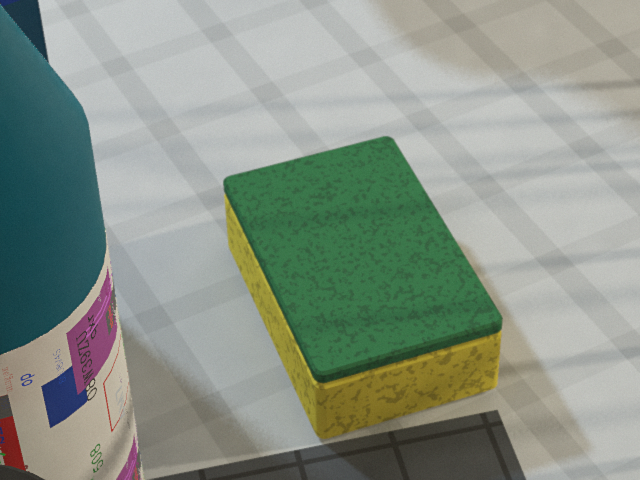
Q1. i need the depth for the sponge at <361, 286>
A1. About 570 mm.

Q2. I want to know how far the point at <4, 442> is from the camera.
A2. The depth is 418 mm.

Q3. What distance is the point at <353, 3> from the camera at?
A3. Approximately 749 mm.

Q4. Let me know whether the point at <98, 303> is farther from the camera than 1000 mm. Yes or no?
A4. No.

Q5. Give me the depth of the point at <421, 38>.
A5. That's 730 mm.

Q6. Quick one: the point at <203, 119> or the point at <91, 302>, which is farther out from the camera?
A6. The more distant is the point at <203, 119>.

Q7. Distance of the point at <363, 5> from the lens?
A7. 748 mm or so.

